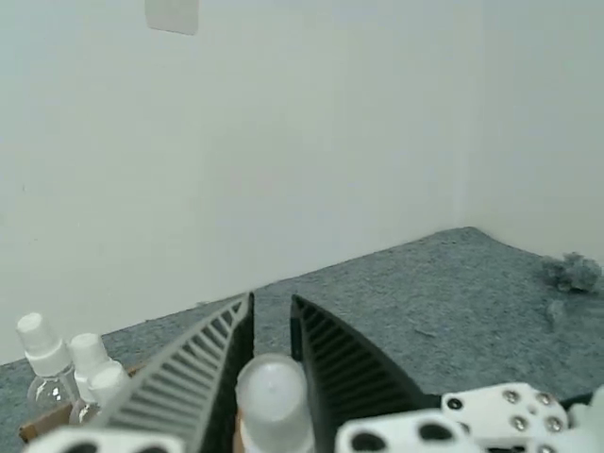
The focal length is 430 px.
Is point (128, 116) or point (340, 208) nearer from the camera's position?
point (128, 116)

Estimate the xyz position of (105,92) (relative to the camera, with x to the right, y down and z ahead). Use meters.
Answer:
(-0.209, -0.146, 0.456)

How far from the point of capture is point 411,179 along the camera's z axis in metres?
0.757

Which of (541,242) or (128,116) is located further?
(541,242)

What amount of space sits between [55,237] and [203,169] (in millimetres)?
188

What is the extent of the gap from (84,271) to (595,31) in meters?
0.757

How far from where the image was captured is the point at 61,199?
18.84 inches

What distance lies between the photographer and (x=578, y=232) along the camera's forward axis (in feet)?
2.293

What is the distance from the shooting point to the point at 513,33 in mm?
685

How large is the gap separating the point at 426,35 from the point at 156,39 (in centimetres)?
41.1

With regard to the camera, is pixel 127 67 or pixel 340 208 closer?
pixel 127 67

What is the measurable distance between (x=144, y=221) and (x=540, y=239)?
654 millimetres

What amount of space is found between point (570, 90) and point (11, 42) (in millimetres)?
728

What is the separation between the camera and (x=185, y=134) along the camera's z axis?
0.523 m

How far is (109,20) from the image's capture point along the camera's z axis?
43.4 centimetres

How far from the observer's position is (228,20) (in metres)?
0.494

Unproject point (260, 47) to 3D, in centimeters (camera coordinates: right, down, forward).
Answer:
(-4.9, -22.5, 52.6)

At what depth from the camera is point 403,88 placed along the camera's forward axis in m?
0.674

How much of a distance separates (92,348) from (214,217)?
1.043 ft

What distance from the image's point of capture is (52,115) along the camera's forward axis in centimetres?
44.0

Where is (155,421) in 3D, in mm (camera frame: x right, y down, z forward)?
(-26, 34, 77)
